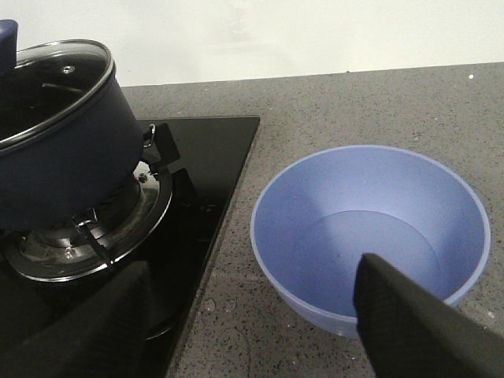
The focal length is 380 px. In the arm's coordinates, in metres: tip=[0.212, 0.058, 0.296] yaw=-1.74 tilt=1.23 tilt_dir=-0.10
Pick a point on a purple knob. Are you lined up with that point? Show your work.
Purple knob: at (8, 25)
Going straight down, the gripper lands: below the image
Error right in the image ~ -0.179 m
Error up in the image ~ 0.239 m
Image right, in the arm's axes = (cos(yaw), sin(yaw)) = (cos(-1.74), sin(-1.74)) = (-0.168, -0.986)
Image up, in the arm's axes = (-sin(yaw), cos(yaw)) = (0.986, -0.168)
Move = error right * image right + error up * image up = -0.179 * (-0.168, -0.986) + 0.239 * (0.986, -0.168) = (0.266, 0.136) m
Target = tip + move = (0.212, 0.058) + (0.266, 0.136) = (0.478, 0.194) m
Length of the move = sqrt(0.266**2 + 0.136**2) = 0.299 m
Lined up (within 0.02 m)? 0.299 >= 0.02, so no
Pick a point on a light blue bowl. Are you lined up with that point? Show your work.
Light blue bowl: at (345, 202)
Going straight down, the gripper lands: below the image
Error right in the image ~ 0.051 m
Error up in the image ~ 0.168 m
Image right, in the arm's axes = (cos(yaw), sin(yaw)) = (cos(-1.74), sin(-1.74)) = (-0.168, -0.986)
Image up, in the arm's axes = (-sin(yaw), cos(yaw)) = (0.986, -0.168)
Move = error right * image right + error up * image up = 0.051 * (-0.168, -0.986) + 0.168 * (0.986, -0.168) = (0.157, -0.079) m
Target = tip + move = (0.212, 0.058) + (0.157, -0.079) = (0.369, -0.021) m
Length of the move = sqrt(0.157**2 + (-0.079)**2) = 0.176 m
Lined up (within 0.02 m)? 0.176 >= 0.02, so no
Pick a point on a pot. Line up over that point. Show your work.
Pot: at (72, 138)
Going straight down, the gripper lands: below the image
Error right in the image ~ -0.139 m
Error up in the image ~ 0.172 m
Image right, in the arm's axes = (cos(yaw), sin(yaw)) = (cos(-1.74), sin(-1.74)) = (-0.168, -0.986)
Image up, in the arm's axes = (-sin(yaw), cos(yaw)) = (0.986, -0.168)
Move = error right * image right + error up * image up = -0.139 * (-0.168, -0.986) + 0.172 * (0.986, -0.168) = (0.193, 0.108) m
Target = tip + move = (0.212, 0.058) + (0.193, 0.108) = (0.405, 0.166) m
Length of the move = sqrt(0.193**2 + 0.108**2) = 0.221 m
Lined up already (within 0.02 m)? 0.221 >= 0.02, so no
